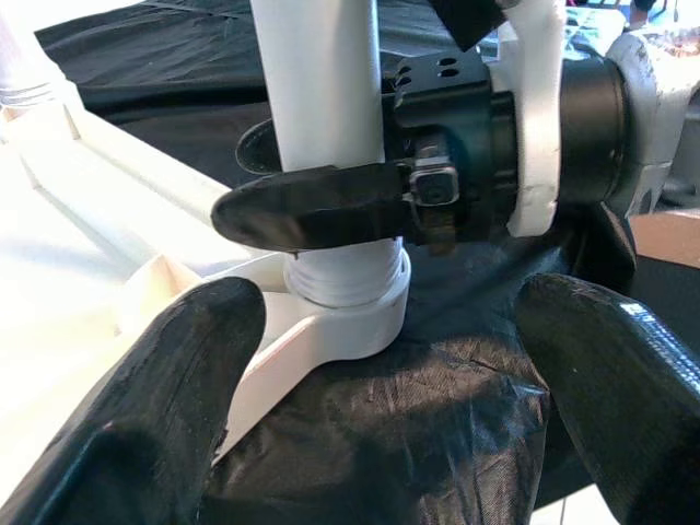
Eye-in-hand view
(1) The spot at pixel 444,103 vs the spot at pixel 328,312, which is nearer the lens? Return JSON.
Solution: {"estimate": "spot at pixel 444,103"}
(2) Is the spot at pixel 59,188 nearer the camera than the spot at pixel 376,266, or is it the reverse? Return JSON.
Solution: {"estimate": "spot at pixel 376,266"}
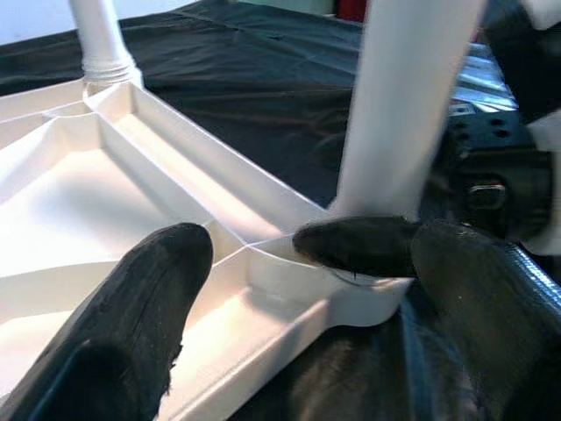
(3) The spot at pixel 301,386 vs the spot at pixel 456,210, which is nearer the lens? Return JSON.
Solution: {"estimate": "spot at pixel 456,210"}
(4) Is the spot at pixel 109,253 nearer the camera than the spot at pixel 282,168, or is it the reverse? Return JSON.
Solution: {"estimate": "spot at pixel 109,253"}
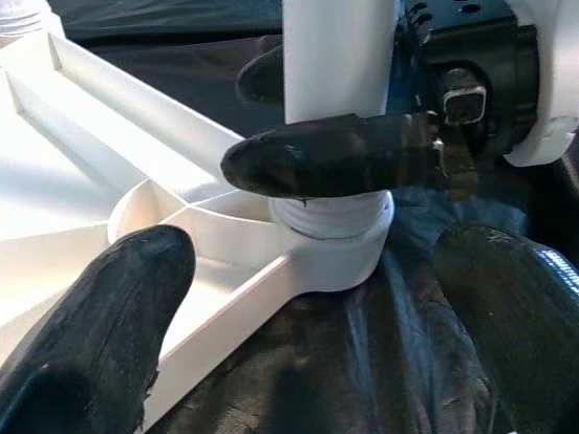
(5) The spot at pixel 137,350 vs the spot at pixel 562,104, which is nearer the lens? Return JSON.
Solution: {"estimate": "spot at pixel 137,350"}
(6) Is the spot at pixel 214,341 nearer the camera than the spot at pixel 189,19, or is it the reverse? Return JSON.
Solution: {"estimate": "spot at pixel 214,341"}
